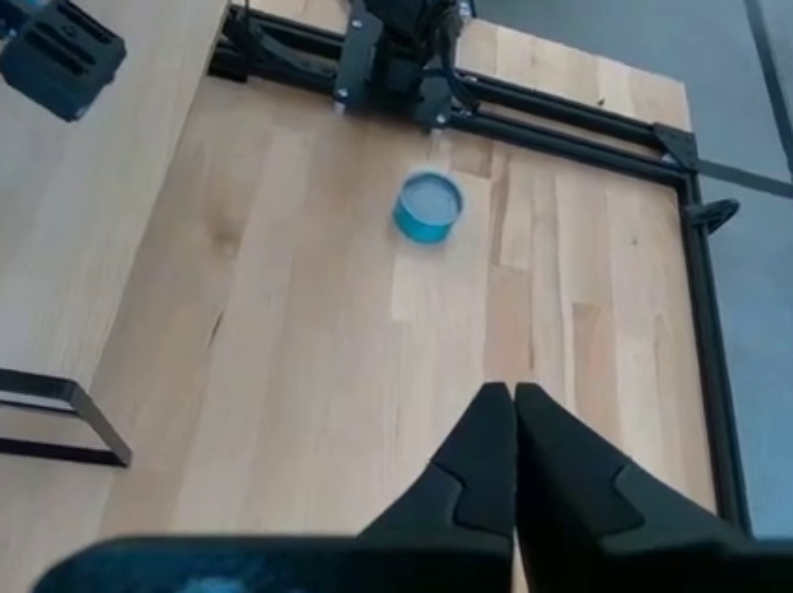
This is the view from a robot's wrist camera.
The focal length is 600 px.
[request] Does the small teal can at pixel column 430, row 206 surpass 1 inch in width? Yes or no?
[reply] yes
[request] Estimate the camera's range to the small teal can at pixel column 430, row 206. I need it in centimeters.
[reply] 59.1
